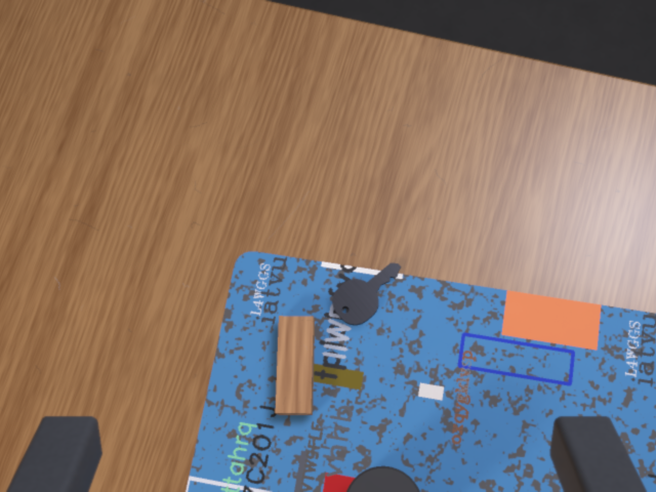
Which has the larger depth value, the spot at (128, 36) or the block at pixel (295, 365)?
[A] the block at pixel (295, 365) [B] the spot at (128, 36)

B

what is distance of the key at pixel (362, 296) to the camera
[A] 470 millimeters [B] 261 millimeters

A

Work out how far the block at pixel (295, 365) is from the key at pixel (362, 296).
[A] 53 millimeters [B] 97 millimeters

A

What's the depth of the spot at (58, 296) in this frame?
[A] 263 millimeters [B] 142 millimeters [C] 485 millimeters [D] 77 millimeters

C

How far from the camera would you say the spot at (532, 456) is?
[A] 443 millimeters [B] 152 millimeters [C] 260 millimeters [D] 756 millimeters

A

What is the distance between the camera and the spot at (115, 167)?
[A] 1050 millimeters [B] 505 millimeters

B

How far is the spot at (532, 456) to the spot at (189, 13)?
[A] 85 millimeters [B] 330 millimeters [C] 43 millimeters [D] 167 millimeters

B

